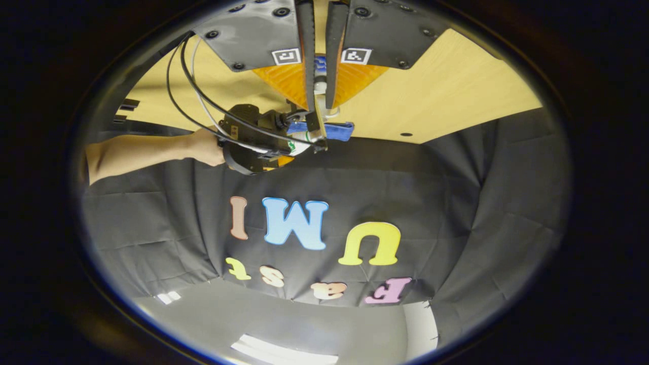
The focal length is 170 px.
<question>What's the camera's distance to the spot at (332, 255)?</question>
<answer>Approximately 877 millimeters</answer>
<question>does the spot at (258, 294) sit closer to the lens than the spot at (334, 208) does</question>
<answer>No</answer>
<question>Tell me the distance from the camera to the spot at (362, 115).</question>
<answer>Approximately 507 millimeters</answer>
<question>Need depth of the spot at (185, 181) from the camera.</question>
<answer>Approximately 757 millimeters</answer>
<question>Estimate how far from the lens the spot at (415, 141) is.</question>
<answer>Approximately 761 millimeters</answer>
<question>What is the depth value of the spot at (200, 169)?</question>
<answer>Approximately 840 millimeters</answer>
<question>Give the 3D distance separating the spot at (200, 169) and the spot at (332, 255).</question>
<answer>Approximately 1059 millimeters</answer>
